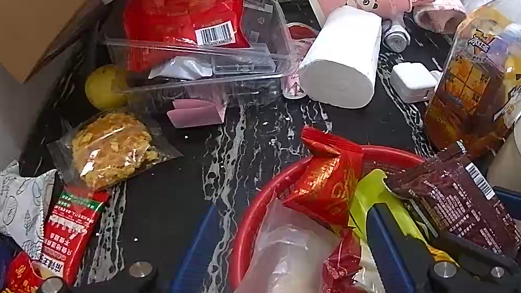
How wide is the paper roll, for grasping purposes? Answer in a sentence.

The breadth of the paper roll is about 7.3 cm.

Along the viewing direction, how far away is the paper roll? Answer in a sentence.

The paper roll is at a depth of 31.4 cm.

